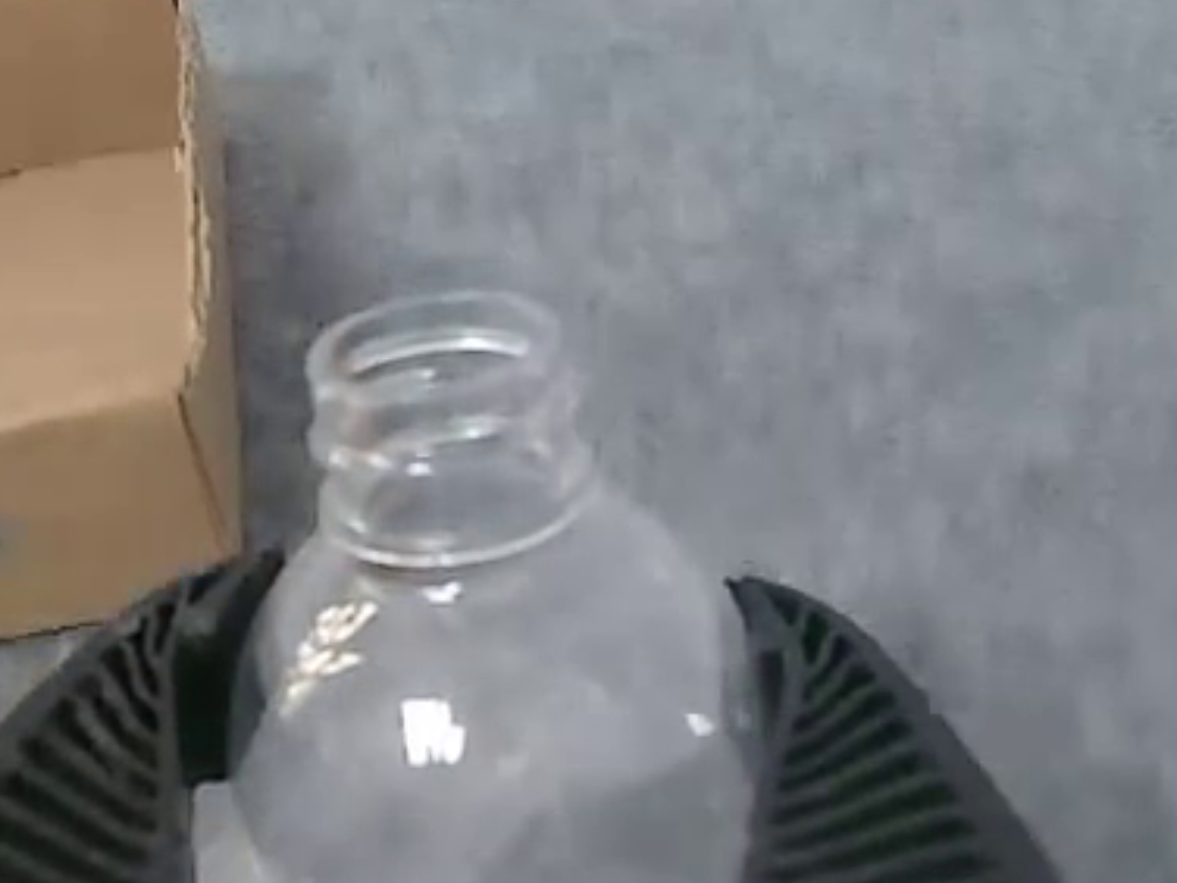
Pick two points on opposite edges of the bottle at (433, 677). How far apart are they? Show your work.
Real span ≈ 4.0 cm
Opposite edges: (245, 677), (743, 677)
Span in the image = 743 − 245 = 498 px
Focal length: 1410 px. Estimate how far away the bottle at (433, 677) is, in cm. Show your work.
Distance = focal length × real span ÷ span in the image = 1410 × 4.0 ÷ 498 = 11.3 cm
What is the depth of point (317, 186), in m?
0.346
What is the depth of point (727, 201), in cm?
32.8
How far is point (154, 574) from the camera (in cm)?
24.7
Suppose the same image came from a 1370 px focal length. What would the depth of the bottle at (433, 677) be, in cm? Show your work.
Distance = focal length × real span ÷ span in the image = 1370 × 4.0 ÷ 498 = 11.0 cm
